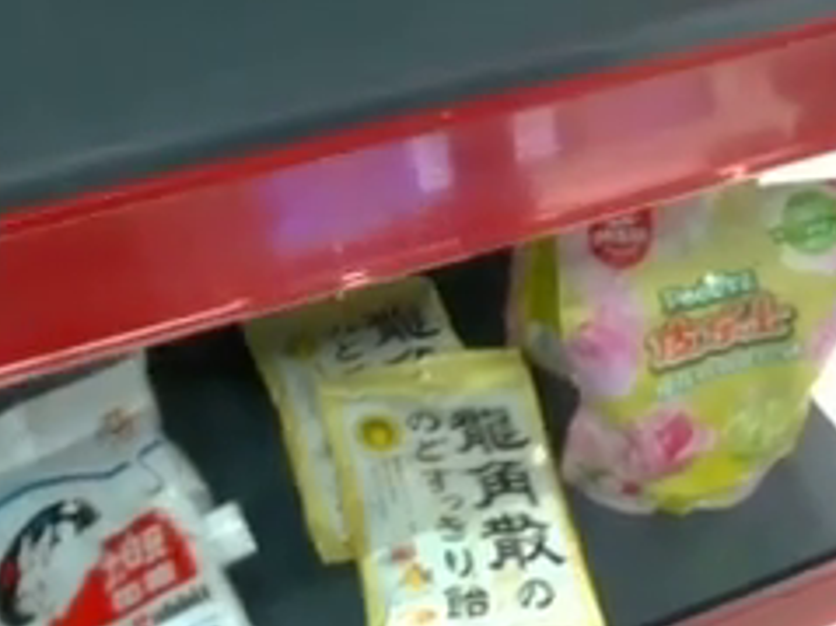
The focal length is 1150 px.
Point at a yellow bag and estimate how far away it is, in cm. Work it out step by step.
Pixel: (452, 501)
Opposite edges: (353, 528), (562, 489)
Size in pixels = √((562 − 353)² + (528 − 489)²) = 213 px
True size ≈ 12.4 cm
Distance from the camera = focal length × true size ÷ size in pixels = 1150 × 12.4 ÷ 213 = 66.9 cm
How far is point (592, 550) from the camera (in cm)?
66.1
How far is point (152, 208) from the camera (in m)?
0.27
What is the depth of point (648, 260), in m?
0.59
